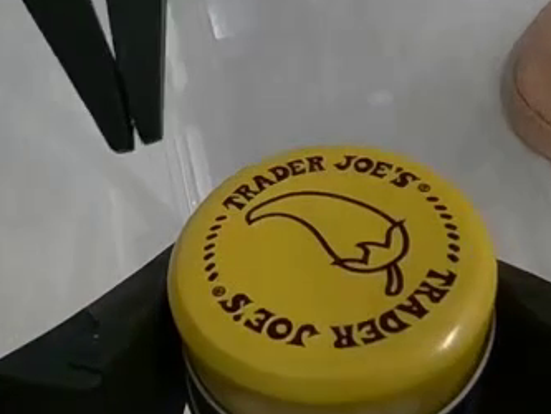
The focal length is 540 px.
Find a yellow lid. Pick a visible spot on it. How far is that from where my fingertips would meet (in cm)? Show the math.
Where the fingertips would meet: at (325, 262), depth ≈ 10.9 cm
Yellow lid: at (333, 274), depth ≈ 7.4 cm
Ahead = object depth - fingertip depth = 7.4 - 10.9 = -3.5 cm
Right of the fingertips ≈ -0.2 cm
Down from the fingertips ≈ -0.4 cm
Total distance = sqrt(ahead^2 + right^2 + down^2) = sqrt((-3.5)^2 + (-0.2)^2 + (-0.4)^2) = 3.5 cm
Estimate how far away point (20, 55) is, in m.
0.259
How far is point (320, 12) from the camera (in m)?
0.242
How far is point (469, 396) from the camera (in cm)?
7.4
